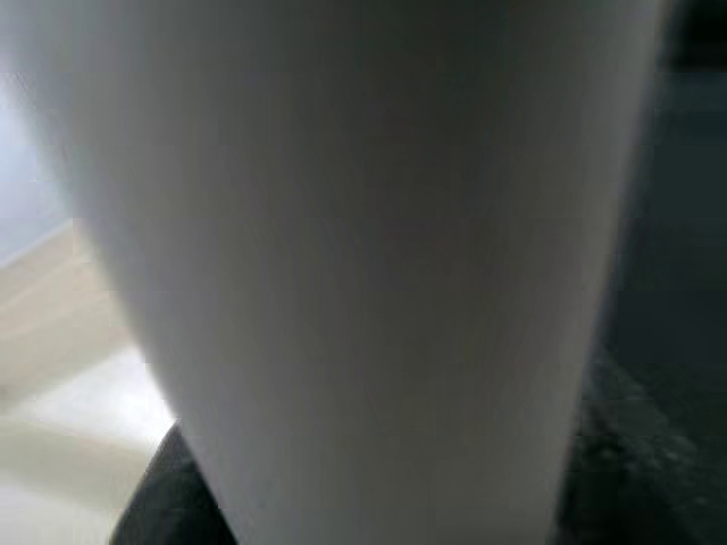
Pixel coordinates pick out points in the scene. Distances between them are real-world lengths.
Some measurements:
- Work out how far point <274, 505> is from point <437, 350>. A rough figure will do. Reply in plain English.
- 4cm or so.
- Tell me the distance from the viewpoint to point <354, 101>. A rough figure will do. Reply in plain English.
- 4cm from the camera.
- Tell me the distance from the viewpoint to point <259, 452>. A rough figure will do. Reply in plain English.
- 6cm, roughly.
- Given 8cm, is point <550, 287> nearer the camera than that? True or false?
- True.
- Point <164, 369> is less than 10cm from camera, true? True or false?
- True.
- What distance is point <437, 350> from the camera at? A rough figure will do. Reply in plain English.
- Depth: 5cm.
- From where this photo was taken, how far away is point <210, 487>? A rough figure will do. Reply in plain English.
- 7cm.
